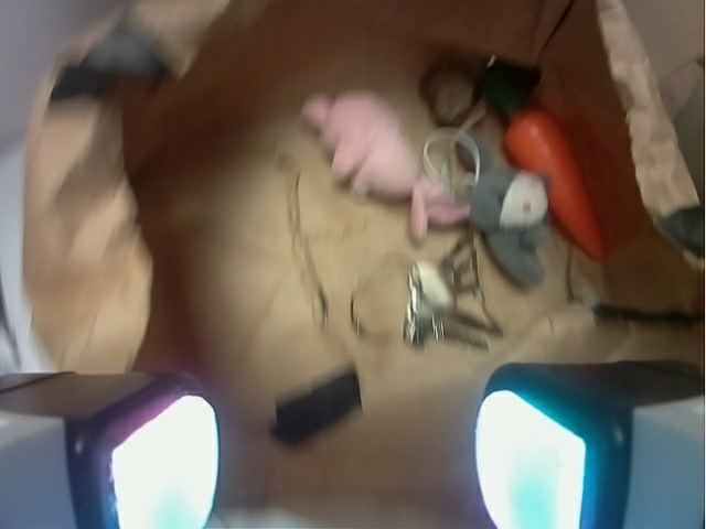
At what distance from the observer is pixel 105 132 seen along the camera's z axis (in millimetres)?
105

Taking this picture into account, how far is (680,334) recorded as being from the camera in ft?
0.469

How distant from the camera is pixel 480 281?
8.83 inches

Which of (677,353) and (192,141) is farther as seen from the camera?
(192,141)

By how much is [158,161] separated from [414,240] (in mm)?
160

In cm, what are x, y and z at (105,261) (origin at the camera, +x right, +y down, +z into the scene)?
(-6.6, -0.2, 10.1)

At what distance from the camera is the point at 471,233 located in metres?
0.224

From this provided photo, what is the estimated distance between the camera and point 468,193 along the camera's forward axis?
203 millimetres

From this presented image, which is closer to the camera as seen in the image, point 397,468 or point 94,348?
point 94,348

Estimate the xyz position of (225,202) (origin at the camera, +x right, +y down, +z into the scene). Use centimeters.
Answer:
(-6.5, -4.0, 21.2)

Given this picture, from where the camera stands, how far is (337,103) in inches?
7.67

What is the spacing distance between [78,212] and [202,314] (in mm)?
111

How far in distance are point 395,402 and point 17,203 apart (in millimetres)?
255

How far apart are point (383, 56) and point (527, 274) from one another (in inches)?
6.03

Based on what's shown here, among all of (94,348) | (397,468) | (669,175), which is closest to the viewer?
(94,348)

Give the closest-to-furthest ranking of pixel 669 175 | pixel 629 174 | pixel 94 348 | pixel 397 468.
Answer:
pixel 94 348, pixel 669 175, pixel 629 174, pixel 397 468

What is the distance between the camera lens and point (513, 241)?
20.2 centimetres

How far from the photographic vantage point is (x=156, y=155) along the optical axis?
0.205 m

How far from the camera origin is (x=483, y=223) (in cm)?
19.9

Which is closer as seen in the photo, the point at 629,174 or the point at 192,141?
the point at 629,174

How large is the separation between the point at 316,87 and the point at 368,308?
0.136 meters

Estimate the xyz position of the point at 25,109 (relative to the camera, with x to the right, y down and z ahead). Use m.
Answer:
(-0.195, -0.101, 0.208)

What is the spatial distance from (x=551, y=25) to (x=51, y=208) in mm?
204
